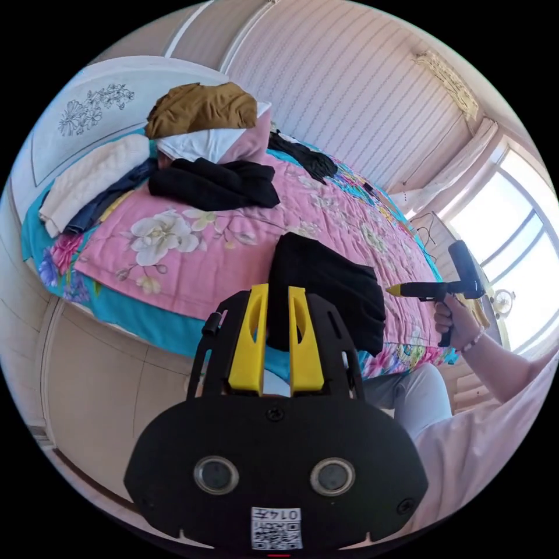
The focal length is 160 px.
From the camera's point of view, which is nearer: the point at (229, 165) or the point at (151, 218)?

The point at (151, 218) is closer to the camera.

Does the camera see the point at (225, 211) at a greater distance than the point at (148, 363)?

no

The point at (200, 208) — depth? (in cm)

About 31.5 cm.

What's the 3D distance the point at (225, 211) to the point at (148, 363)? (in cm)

About 77.9 cm apart.

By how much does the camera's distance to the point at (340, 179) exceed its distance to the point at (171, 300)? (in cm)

Approximately 80.7 cm.

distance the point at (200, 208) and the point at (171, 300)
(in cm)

Roughly 20.9 cm in a straight line.

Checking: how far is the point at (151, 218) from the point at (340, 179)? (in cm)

Just about 125.3 cm.

